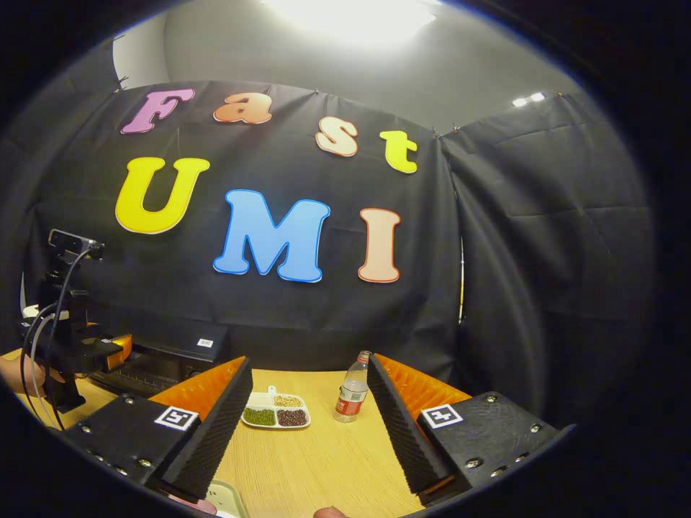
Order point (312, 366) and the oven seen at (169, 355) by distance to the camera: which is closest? Should be the oven seen at (169, 355).
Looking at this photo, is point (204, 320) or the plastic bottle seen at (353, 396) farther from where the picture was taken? Point (204, 320), by depth.
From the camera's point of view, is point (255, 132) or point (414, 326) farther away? Point (414, 326) is deeper.
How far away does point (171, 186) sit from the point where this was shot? Around 550 mm.
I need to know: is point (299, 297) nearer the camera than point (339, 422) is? No.
